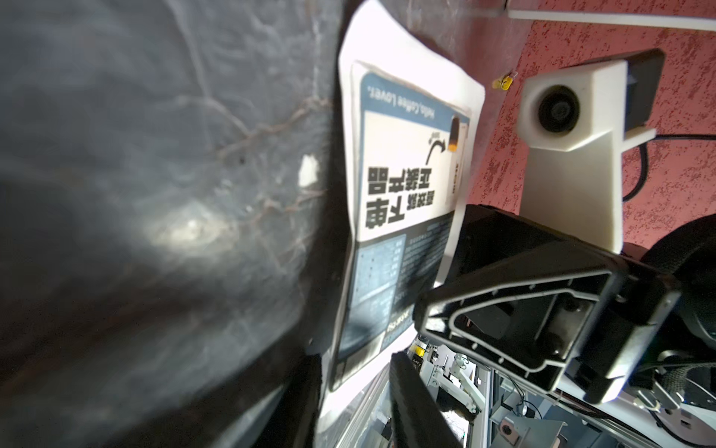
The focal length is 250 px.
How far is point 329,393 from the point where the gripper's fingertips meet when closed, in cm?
1.5

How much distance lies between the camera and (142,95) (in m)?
0.029

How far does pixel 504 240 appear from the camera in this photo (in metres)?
0.154

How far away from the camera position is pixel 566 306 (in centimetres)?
11.2

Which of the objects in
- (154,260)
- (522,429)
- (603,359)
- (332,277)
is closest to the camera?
(154,260)

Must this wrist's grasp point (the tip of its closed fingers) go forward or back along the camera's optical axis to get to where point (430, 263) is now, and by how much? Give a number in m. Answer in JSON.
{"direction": "forward", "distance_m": 0.035}

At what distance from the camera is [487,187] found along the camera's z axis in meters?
0.660

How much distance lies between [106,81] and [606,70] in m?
0.152

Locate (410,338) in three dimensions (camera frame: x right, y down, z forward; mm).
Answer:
(33, 65, 151)

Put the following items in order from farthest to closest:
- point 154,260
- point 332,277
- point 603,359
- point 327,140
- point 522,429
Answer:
point 522,429
point 603,359
point 332,277
point 327,140
point 154,260

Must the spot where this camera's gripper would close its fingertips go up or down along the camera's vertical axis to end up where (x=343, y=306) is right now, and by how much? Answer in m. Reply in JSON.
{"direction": "up", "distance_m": 0.025}

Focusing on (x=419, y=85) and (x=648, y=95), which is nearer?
(x=419, y=85)

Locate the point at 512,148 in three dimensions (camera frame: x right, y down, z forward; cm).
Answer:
(38.6, -16.9, 61.7)

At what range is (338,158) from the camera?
0.068m

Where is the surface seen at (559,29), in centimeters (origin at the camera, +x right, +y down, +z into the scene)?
(43.4, -38.4, 53.3)

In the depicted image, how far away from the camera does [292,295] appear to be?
7.0cm

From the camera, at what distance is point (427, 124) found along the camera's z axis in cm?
8.9

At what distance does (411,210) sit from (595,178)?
0.338 ft

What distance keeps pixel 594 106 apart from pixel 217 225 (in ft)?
0.478

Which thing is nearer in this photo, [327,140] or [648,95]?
[327,140]

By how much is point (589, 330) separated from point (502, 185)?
24.01 inches

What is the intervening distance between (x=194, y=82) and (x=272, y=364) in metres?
0.070

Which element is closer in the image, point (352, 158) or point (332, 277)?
point (352, 158)

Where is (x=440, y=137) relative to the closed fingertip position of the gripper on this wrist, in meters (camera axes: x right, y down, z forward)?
(0.033, -0.082, 0.004)

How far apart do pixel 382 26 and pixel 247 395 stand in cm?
9.6

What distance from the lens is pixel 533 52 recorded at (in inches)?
21.97

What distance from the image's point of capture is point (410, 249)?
10.5cm
